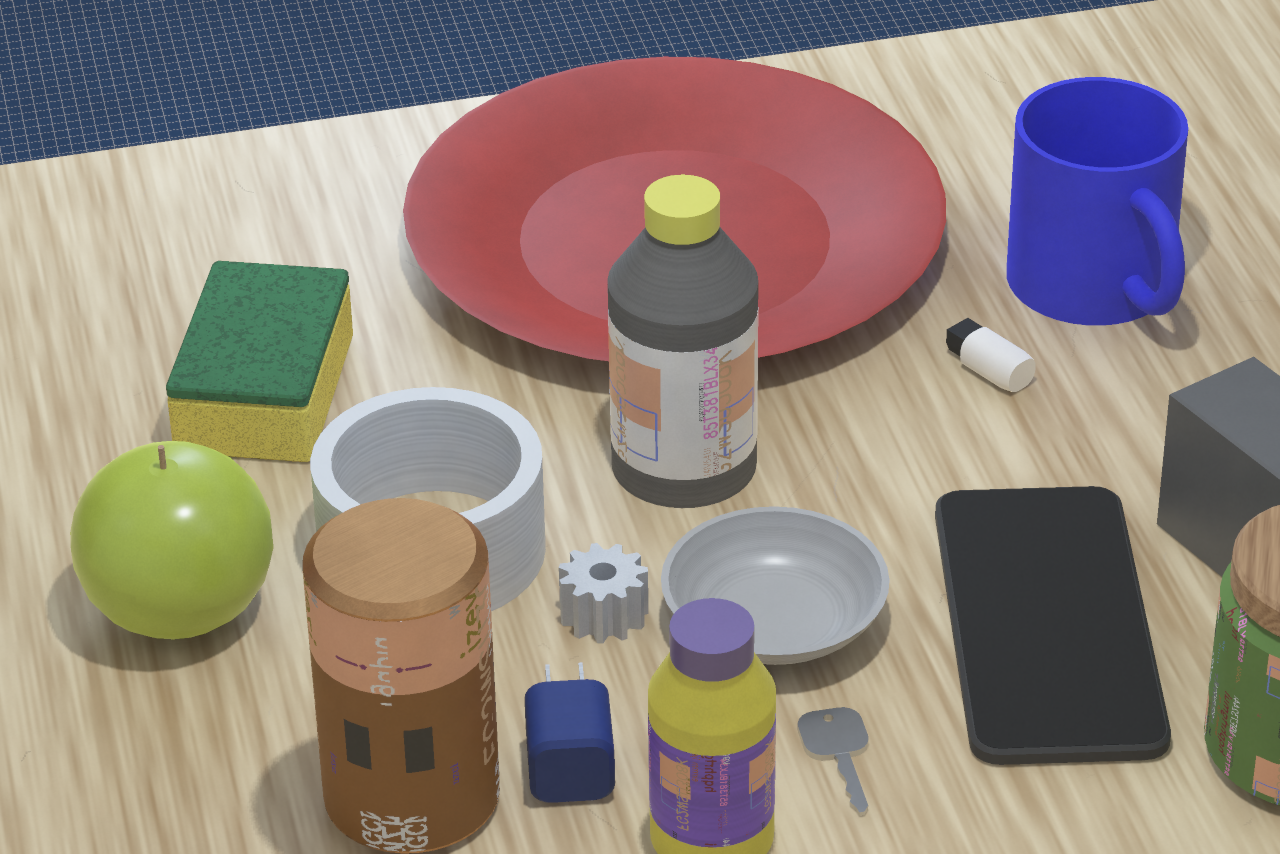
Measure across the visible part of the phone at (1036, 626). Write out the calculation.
True span ~ 7.7 cm
Edge pixels: (954, 639), (1144, 611)
Span in pixels = sqrt((1144 - 954)**2 + (639 - 611)**2) = 192 px
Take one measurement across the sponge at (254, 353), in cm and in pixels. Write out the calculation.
True span ~ 6.7 cm
Edge pixels: (186, 332), (337, 380)
Span in pixels = sqrt((337 - 186)**2 + (380 - 332)**2) = 158 px
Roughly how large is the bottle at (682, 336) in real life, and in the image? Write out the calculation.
True span ~ 14.2 cm
Edge pixels: (682, 175), (682, 507)
Span in pixels = 507 - 175 = 332 px
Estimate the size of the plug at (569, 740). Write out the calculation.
True span ~ 4.5 cm
Edge pixels: (566, 680), (573, 800)
Span in pixels = sqrt((573 - 566)**2 + (800 - 680)**2) = 120 px
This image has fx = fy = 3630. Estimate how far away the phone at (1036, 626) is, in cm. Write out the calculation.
Depth = focal length * true span / span in pixels = 3630 * 7.7 / 192 = 145.6 cm
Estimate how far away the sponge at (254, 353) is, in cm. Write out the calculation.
Depth = focal length * true span / span in pixels = 3630 * 6.7 / 158 = 153.9 cm
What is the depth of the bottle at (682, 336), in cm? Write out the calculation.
Depth = focal length * true span / span in pixels = 3630 * 14.2 / 332 = 155.3 cm
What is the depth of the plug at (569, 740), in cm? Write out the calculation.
Depth = focal length * true span / span in pixels = 3630 * 4.5 / 120 = 136.1 cm
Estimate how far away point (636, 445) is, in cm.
148.6
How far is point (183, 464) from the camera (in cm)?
140.8
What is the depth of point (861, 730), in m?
1.386
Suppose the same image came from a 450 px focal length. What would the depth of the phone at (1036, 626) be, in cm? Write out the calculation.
Depth = focal length * true span / span in pixels = 450 * 7.7 / 192 = 18.0 cm
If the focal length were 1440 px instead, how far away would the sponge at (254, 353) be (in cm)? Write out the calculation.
Depth = focal length * true span / span in pixels = 1440 * 6.7 / 158 = 61.1 cm
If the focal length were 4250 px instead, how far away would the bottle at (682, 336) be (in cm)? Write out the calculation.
Depth = focal length * true span / span in pixels = 4250 * 14.2 / 332 = 181.8 cm
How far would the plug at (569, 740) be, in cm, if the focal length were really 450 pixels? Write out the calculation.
Depth = focal length * true span / span in pixels = 450 * 4.5 / 120 = 16.9 cm
